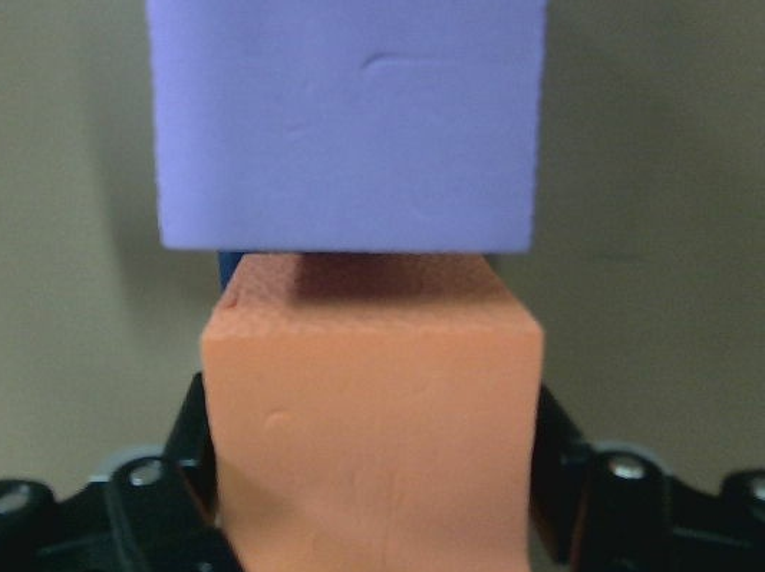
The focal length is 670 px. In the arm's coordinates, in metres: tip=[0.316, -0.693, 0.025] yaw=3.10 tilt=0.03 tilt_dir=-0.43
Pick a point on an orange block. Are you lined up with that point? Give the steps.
Orange block: at (371, 380)
Where the gripper would land: (365, 401)
Error right in the picture ≈ 0.000 m
Error up in the picture ≈ 0.023 m
Picture right, in the arm's axes = (cos(yaw), sin(yaw)) = (cos(3.10), sin(3.10)) = (-0.999, 0.042)
Picture up, in the arm's axes = (-sin(yaw), cos(yaw)) = (-0.042, -0.999)
Move = error right · picture right + error up · picture up = 0.000 · (-0.999, 0.042) + 0.023 · (-0.042, -0.999) = (-0.001, -0.023) m
Target = tip + move = (0.316, -0.693) + (-0.001, -0.023) = (0.315, -0.716) m
Distance to move = √((-0.001)² + (-0.023)²) = 0.023 m
Lined up (within 0.02 m)? 0.023 ≥ 0.02, so no
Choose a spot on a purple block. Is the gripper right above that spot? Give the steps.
Purple block: at (349, 43)
Where the gripper would land: (365, 401)
Error right in the picture ≈ -0.003 m
Error up in the picture ≈ 0.078 m
Picture right, in the arm's axes = (cos(yaw), sin(yaw)) = (cos(3.10), sin(3.10)) = (-0.999, 0.042)
Picture up, in the arm's axes = (-sin(yaw), cos(yaw)) = (-0.042, -0.999)
Move = error right · picture right + error up · picture up = -0.003 · (-0.999, 0.042) + 0.078 · (-0.042, -0.999) = (0.000, -0.078) m
Target = tip + move = (0.316, -0.693) + (0.000, -0.078) = (0.316, -0.771) m
Distance to move = √(0.000² + (-0.078)²) = 0.078 m
Lined up (within 0.02 m)? 0.078 ≥ 0.02, so no
